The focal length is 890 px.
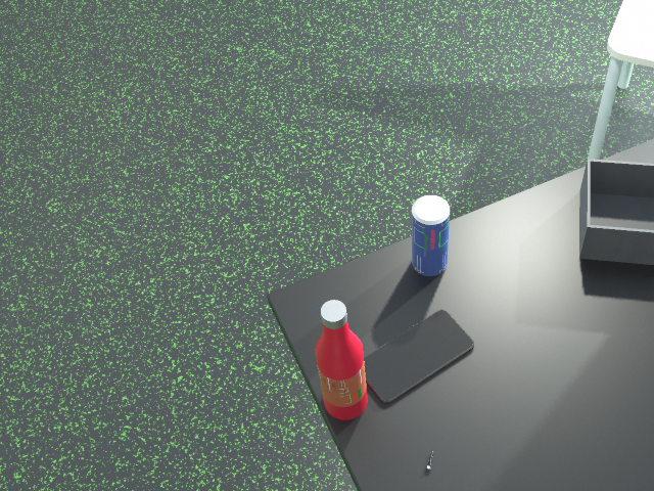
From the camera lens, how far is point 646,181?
53.58 inches

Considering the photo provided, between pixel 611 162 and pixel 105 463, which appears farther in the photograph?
pixel 105 463

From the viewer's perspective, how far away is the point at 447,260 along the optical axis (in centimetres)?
133.3

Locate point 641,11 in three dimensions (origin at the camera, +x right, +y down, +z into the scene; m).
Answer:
(0.700, -0.520, 1.988)

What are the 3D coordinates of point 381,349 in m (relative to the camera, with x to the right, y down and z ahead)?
(0.077, 0.147, 1.262)

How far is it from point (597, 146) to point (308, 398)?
3.038ft

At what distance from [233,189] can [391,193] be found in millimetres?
422

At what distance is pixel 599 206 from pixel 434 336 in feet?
1.152

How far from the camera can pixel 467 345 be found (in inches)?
49.39

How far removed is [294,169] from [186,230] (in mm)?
337

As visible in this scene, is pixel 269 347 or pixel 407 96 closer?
pixel 269 347

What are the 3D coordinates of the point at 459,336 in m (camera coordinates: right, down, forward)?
(0.188, 0.128, 1.264)

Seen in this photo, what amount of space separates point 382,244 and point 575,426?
3.601ft

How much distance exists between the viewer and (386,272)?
1.348 m

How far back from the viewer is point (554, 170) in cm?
233.3

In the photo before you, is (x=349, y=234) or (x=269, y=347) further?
(x=349, y=234)

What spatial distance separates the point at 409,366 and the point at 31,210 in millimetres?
1490

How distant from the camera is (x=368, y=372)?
1.241 m

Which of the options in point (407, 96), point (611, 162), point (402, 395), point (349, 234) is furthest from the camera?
point (407, 96)

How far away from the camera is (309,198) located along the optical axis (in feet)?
7.680

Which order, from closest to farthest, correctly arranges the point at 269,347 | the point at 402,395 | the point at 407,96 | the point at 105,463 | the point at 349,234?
the point at 402,395 → the point at 105,463 → the point at 269,347 → the point at 349,234 → the point at 407,96

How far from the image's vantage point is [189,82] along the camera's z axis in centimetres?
264.1

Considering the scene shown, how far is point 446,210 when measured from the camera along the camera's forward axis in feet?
4.069
